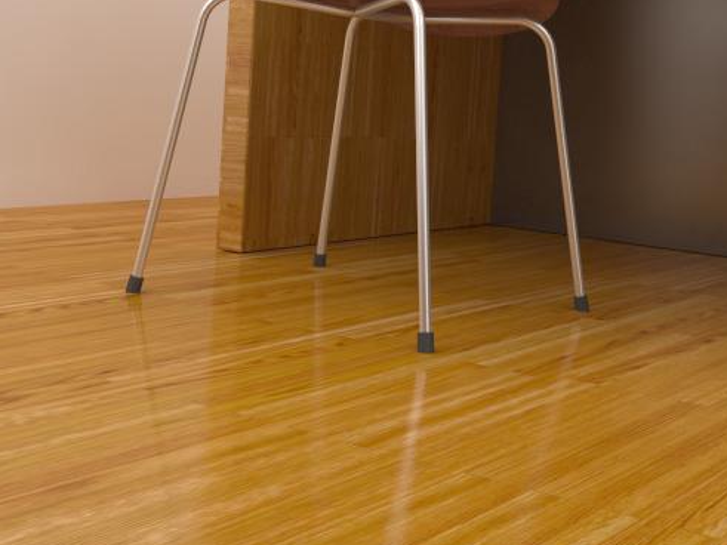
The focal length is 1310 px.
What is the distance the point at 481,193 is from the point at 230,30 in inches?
29.0

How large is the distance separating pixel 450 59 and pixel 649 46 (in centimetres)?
35

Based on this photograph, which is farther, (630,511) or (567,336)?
(567,336)

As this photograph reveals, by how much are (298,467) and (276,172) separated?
1.07 m

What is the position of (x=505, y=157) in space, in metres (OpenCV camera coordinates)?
(0.27, -0.22, 2.47)

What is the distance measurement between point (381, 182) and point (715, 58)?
2.01 feet

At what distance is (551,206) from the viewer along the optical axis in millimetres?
2421

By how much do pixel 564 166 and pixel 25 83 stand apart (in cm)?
110

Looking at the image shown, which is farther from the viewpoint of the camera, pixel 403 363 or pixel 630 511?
pixel 403 363

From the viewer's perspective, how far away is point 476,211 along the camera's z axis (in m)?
2.45

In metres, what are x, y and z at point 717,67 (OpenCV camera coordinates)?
(0.60, -0.35, 2.21)

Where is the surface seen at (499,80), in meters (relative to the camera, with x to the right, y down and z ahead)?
(0.26, -0.36, 2.46)

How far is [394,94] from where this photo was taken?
218cm

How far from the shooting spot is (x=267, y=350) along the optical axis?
129 centimetres

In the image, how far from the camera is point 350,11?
150cm

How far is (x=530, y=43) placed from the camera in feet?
7.92

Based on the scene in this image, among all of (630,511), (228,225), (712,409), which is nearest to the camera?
(630,511)

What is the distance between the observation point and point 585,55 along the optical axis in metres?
2.35

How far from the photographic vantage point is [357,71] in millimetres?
2082

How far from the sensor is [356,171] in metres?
2.12

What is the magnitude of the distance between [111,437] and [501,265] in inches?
42.5

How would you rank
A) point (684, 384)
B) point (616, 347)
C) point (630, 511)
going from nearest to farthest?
point (630, 511) < point (684, 384) < point (616, 347)

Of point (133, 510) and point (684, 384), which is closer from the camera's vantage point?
point (133, 510)
